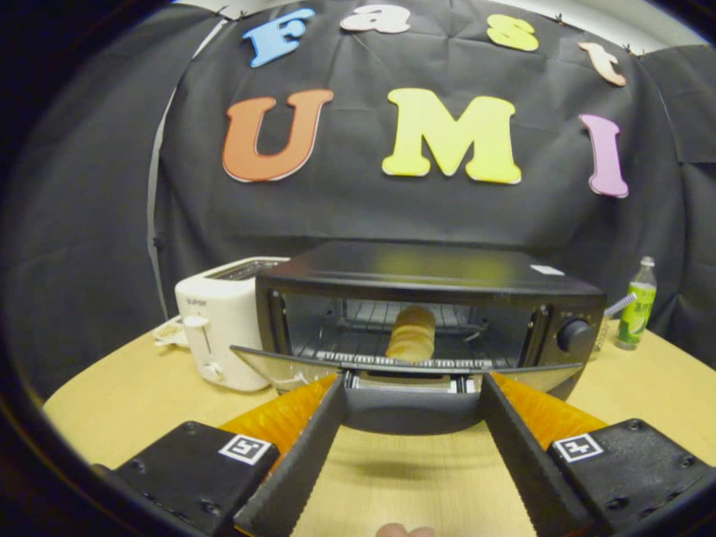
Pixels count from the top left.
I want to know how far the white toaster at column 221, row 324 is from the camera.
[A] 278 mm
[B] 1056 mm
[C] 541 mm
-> [A]
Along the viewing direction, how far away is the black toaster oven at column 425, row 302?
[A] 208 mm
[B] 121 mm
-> [A]
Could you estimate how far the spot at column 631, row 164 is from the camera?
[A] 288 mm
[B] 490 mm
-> [B]
